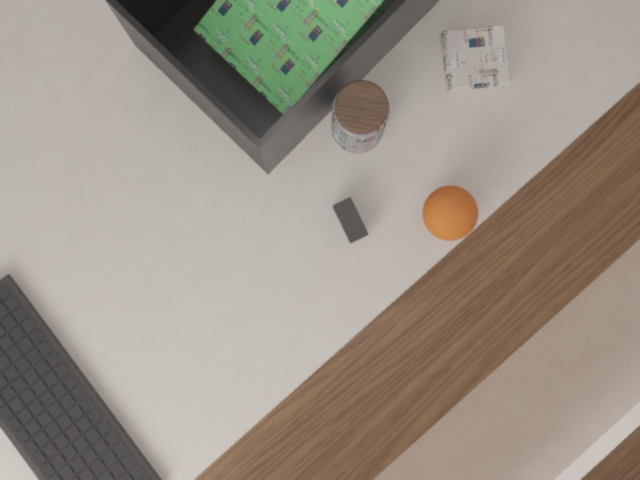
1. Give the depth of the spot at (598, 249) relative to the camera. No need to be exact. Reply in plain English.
Measured from the camera, the spot at (598, 249) is 7 ft away.
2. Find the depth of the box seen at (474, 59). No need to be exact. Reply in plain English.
Relative to the camera, the box seen at (474, 59) sits at a depth of 5 ft.
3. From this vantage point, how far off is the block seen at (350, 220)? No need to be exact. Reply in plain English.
The camera depth at the block seen at (350, 220) is 5 ft.
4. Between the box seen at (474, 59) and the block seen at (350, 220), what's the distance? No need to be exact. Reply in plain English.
The Euclidean distance from the box seen at (474, 59) to the block seen at (350, 220) measures 1 ft.
